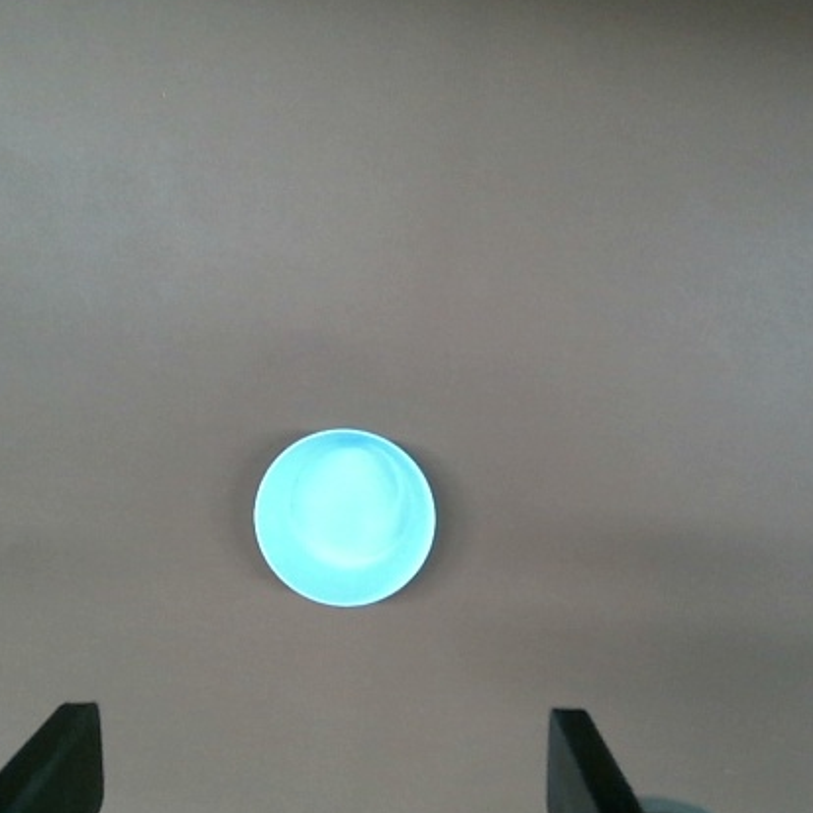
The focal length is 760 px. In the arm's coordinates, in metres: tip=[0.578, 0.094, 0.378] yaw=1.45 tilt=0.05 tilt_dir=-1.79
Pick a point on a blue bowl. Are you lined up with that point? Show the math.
Blue bowl: pixel (344, 503)
Where the gripper would land: (389, 474)
Error right in the image ~ -0.033 m
Error up in the image ~ -0.021 m
Image right, in the arm's axes = (cos(yaw), sin(yaw)) = (cos(1.45), sin(1.45)) = (0.121, 0.993)
Image up, in the arm's axes = (-sin(yaw), cos(yaw)) = (-0.993, 0.121)
Move = error right * image right + error up * image up = -0.033 * (0.121, 0.993) + (-0.021) * (-0.993, 0.121) = (0.017, -0.035) m
Goal = tip + move = (0.578, 0.094) + (0.017, -0.035) = (0.595, 0.059) m
Length of the move = sqrt(0.017**2 + (-0.035)**2) = 0.039 m
Lined up (within 0.02 m)? 0.039 >= 0.02, so no
